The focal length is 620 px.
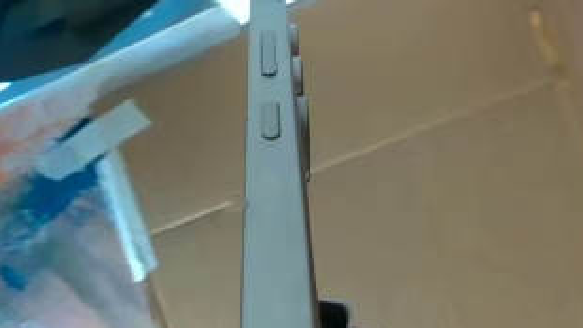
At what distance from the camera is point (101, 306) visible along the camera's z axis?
2.814ft

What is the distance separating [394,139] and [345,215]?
113 mm

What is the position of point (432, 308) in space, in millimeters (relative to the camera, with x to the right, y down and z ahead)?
(173, 178, 754)

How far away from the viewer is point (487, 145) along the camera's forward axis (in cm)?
75.4

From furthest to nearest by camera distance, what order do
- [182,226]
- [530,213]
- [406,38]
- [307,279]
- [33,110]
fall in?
[33,110] > [182,226] > [406,38] > [530,213] > [307,279]

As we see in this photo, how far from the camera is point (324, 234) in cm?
79.0

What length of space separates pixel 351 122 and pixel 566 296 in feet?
1.082

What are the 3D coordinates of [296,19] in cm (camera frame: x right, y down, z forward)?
(0.5, -18.8, 82.2)

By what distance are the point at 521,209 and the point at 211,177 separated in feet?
1.295

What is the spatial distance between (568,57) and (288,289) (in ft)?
2.269

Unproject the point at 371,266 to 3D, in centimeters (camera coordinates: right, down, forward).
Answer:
(10.1, 13.0, 77.4)

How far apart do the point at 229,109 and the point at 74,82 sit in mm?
247

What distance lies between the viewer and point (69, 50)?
86.9 cm

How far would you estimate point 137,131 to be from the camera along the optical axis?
0.863m

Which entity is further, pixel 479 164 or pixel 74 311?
pixel 74 311

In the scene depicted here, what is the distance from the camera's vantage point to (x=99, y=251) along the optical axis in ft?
2.833

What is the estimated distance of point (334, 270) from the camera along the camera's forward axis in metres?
0.785

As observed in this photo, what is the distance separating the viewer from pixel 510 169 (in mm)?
746

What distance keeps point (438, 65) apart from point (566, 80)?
14.7cm

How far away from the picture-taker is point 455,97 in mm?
767

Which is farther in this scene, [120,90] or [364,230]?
[120,90]

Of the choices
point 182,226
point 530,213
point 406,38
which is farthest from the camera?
point 182,226
